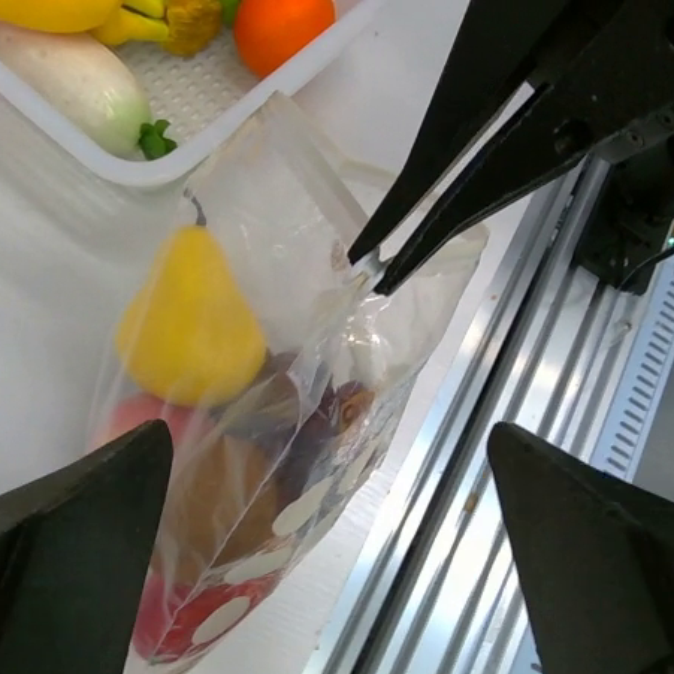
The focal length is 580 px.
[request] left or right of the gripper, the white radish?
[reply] left
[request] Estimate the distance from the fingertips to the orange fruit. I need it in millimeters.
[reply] 353
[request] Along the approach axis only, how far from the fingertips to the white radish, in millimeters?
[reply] 288
